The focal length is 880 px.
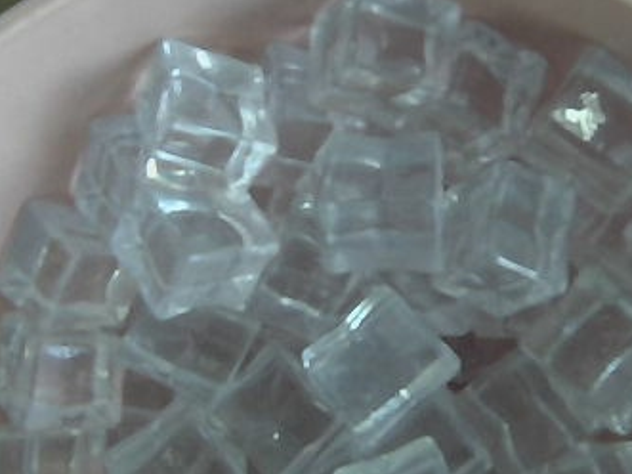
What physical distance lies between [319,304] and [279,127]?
40 millimetres

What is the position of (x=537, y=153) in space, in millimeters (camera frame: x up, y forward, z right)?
(17, 182, 46)

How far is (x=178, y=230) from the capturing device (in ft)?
0.63

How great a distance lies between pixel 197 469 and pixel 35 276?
0.06m

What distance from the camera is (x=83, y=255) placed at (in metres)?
0.20

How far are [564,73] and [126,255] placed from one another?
0.326 feet

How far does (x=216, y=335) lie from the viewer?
0.662 feet

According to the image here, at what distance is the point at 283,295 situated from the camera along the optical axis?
19.8 cm

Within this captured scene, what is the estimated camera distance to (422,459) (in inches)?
7.37

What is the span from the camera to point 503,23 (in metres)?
0.17

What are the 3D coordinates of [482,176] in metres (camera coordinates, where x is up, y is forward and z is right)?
(0.013, 0.185, 0.035)

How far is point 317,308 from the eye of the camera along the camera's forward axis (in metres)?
0.20

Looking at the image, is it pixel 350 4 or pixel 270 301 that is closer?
pixel 350 4

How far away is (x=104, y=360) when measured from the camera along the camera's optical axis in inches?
8.04

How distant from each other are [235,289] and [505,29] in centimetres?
8.0

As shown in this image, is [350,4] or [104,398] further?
[104,398]

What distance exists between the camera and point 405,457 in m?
0.19

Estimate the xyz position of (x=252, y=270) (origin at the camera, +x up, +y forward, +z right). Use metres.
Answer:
(-0.007, 0.195, -0.014)

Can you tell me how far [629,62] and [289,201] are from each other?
7.7cm

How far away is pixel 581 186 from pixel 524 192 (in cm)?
1.2
